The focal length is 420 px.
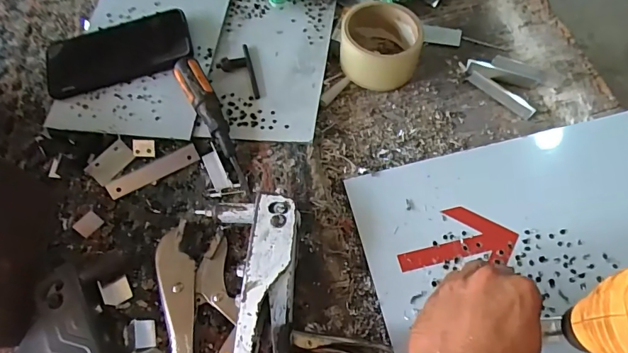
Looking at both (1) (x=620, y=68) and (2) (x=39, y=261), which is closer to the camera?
(2) (x=39, y=261)

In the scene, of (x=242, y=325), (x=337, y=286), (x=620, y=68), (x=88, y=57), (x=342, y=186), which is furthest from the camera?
(x=620, y=68)

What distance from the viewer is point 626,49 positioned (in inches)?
63.61

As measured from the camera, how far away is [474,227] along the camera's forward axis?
0.383 m

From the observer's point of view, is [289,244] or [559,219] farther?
[559,219]

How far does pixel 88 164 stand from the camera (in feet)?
1.407

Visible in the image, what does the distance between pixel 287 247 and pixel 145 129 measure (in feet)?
0.703

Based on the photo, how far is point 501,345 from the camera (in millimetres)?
248

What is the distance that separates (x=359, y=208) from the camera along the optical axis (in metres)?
0.399

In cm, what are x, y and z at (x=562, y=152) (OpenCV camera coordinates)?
(24.4, -2.3, 41.2)

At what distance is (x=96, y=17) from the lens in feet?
1.730

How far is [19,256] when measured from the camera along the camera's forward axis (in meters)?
0.360

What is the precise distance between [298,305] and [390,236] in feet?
0.342

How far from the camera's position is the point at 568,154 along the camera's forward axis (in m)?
0.411

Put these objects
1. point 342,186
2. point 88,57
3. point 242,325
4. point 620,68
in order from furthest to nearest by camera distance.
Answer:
point 620,68 > point 88,57 > point 342,186 > point 242,325

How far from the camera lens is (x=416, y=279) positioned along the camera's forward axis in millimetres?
362

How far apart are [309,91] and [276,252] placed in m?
0.190

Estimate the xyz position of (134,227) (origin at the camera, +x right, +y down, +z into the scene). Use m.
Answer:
(-0.173, 0.049, 0.404)

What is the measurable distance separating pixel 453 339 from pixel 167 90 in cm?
38.1

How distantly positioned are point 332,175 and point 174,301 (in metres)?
0.185

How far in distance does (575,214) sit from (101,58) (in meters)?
0.527

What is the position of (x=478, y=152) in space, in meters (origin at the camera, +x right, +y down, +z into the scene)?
(0.164, -0.024, 0.416)
